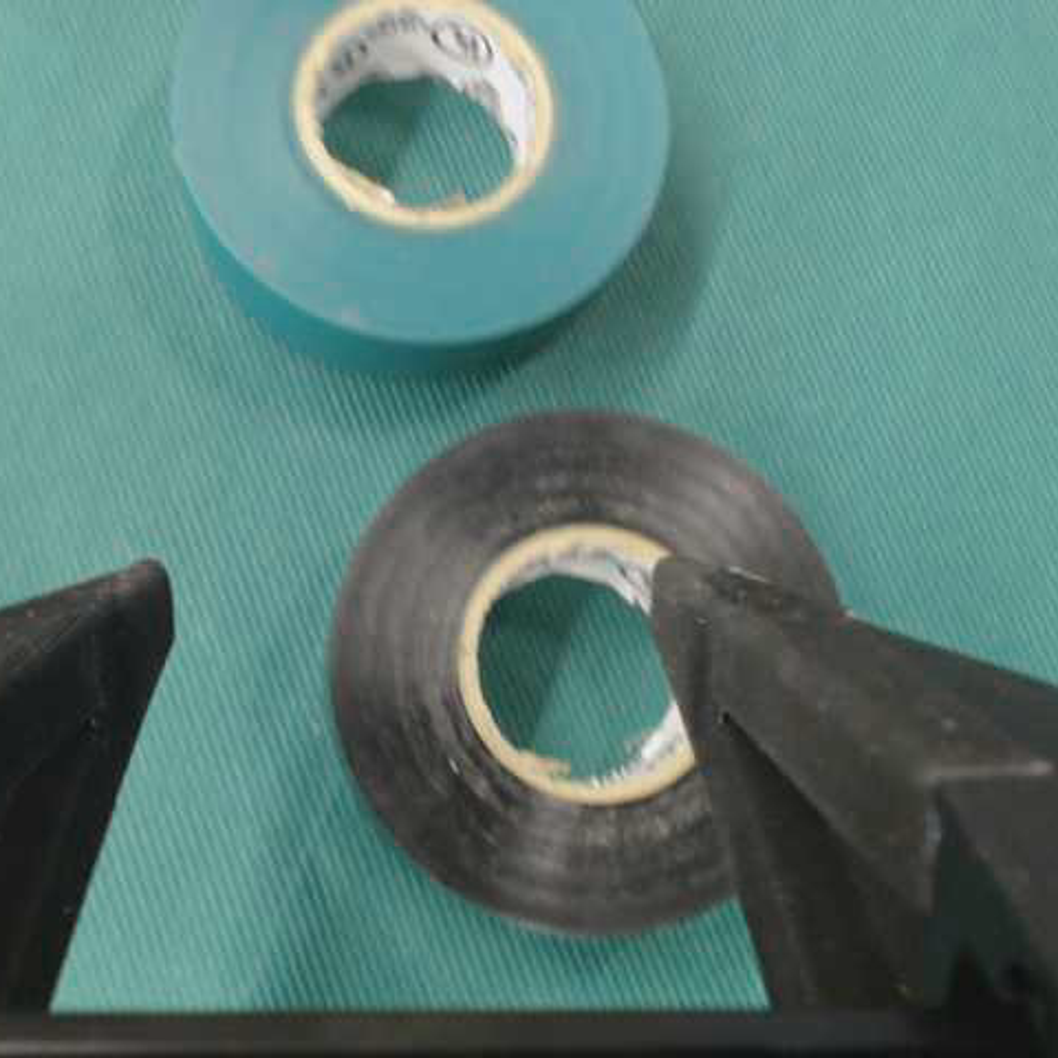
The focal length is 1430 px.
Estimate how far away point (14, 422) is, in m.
0.20
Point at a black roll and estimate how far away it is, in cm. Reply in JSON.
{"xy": [565, 865], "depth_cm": 18.1}
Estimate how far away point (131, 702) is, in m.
0.14
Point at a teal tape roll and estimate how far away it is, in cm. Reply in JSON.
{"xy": [378, 285], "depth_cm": 19.6}
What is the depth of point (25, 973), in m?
0.12
